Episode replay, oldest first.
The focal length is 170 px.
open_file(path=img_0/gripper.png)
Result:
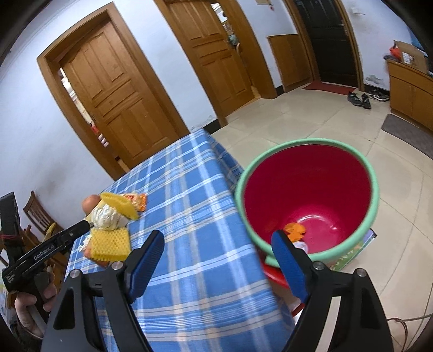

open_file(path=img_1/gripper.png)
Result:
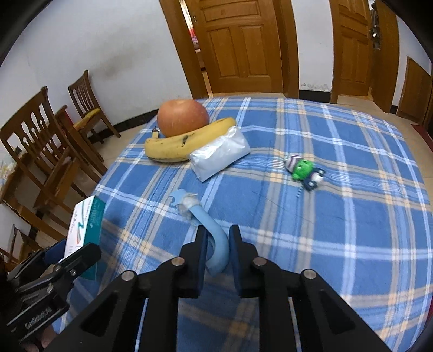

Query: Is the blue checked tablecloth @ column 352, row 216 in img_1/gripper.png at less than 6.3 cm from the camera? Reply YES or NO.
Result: NO
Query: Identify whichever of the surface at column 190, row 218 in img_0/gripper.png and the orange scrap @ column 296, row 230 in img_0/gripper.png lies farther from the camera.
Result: The farther one is the orange scrap @ column 296, row 230 in img_0/gripper.png.
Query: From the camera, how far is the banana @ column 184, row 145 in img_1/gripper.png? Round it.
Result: I'd say 20 cm.
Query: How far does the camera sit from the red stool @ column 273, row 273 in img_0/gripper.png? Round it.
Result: It's about 21 cm away.
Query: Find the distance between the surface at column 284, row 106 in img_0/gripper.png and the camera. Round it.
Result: 168 cm from the camera.
